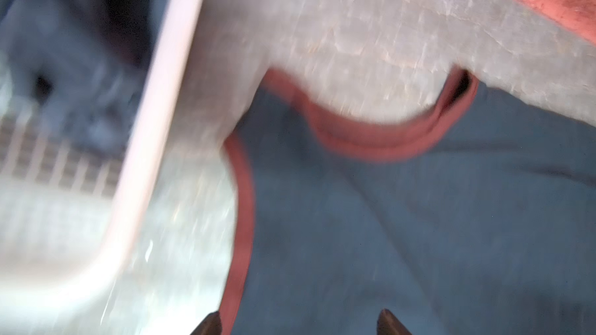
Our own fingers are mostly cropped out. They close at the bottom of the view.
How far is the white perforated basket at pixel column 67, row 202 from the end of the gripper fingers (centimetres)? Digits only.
22.0
